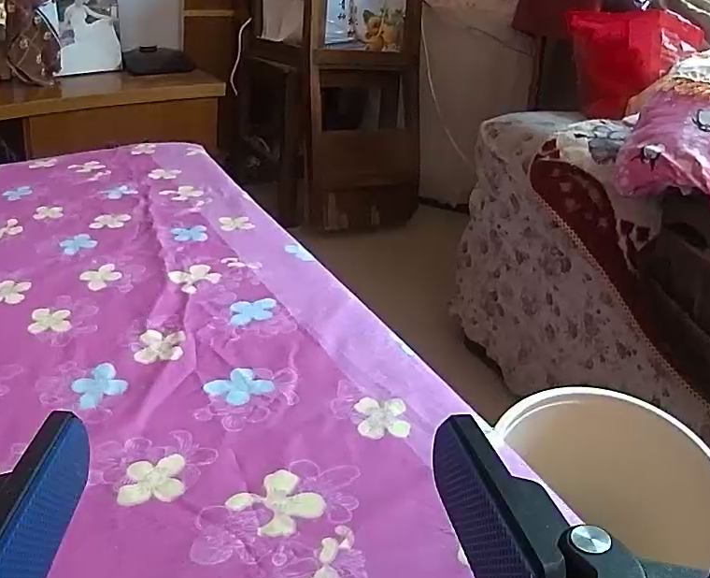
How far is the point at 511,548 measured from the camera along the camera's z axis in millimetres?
81

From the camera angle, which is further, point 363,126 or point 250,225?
point 363,126

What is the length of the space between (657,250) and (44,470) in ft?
2.531

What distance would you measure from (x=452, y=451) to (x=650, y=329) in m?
0.737

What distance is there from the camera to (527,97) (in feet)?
5.599

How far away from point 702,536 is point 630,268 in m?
0.420

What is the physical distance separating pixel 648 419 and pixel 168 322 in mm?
475

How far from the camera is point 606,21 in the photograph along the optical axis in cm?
101.3

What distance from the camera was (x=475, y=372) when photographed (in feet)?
3.805

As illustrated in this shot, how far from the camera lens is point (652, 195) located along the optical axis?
2.390 feet

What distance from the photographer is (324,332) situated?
439mm

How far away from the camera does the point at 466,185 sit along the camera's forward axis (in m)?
1.811

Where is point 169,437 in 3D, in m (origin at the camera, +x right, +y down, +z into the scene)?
(-0.108, 0.089, 0.320)

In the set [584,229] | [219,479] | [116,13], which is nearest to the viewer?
[219,479]

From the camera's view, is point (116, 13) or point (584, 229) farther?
point (116, 13)

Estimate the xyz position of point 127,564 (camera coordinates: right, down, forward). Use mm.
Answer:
(-105, 135, 240)

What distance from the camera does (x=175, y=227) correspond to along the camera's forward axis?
0.567m

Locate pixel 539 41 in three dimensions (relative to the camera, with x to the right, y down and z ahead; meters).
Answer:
(0.591, -0.746, 1.597)

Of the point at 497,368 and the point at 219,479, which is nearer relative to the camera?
the point at 219,479

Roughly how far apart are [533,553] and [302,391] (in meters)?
0.306

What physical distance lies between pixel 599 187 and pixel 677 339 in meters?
0.261

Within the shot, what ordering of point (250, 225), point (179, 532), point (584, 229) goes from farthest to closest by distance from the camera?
point (584, 229)
point (250, 225)
point (179, 532)

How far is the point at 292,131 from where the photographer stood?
59.82 inches
